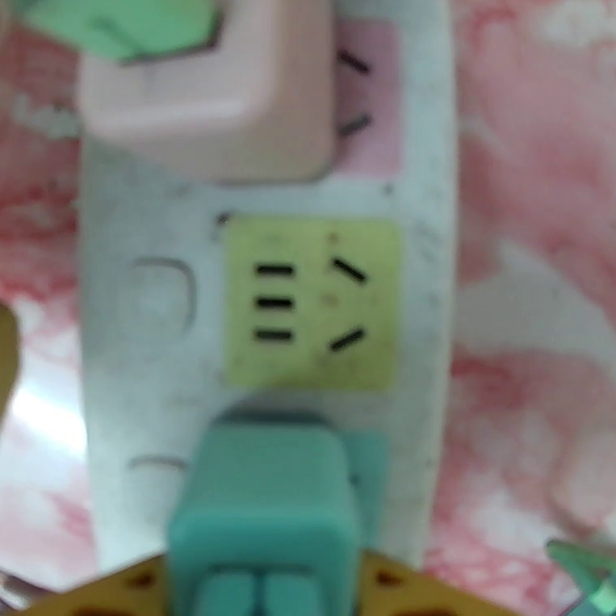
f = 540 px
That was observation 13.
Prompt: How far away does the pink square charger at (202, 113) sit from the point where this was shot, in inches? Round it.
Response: 2 inches

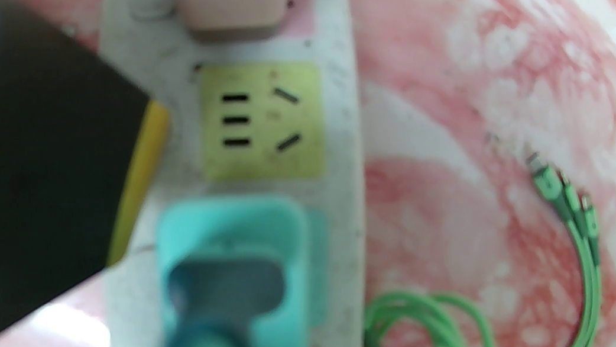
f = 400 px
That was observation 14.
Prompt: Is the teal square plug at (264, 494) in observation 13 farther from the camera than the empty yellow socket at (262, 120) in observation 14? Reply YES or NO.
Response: NO

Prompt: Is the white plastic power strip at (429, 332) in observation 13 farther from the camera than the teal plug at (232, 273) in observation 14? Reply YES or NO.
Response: YES

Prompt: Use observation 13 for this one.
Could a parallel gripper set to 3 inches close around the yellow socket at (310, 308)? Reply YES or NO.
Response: YES

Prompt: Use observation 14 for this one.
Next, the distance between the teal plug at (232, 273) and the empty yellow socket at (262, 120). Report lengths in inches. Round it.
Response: 2 inches

